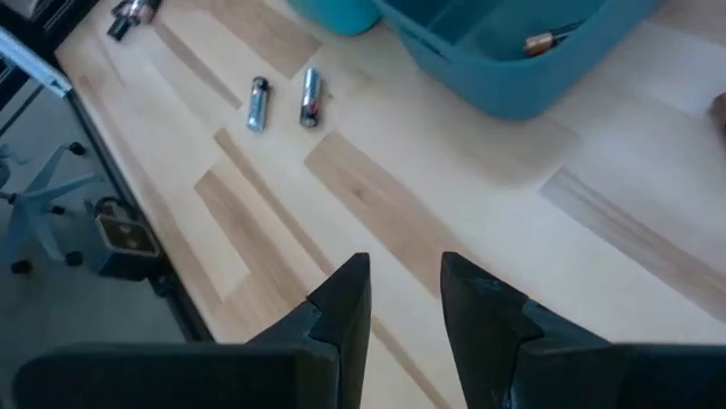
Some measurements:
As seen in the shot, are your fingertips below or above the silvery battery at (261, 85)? below
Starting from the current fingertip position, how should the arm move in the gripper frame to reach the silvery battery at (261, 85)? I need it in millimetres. left: 104, then up: 42, then forward: 253
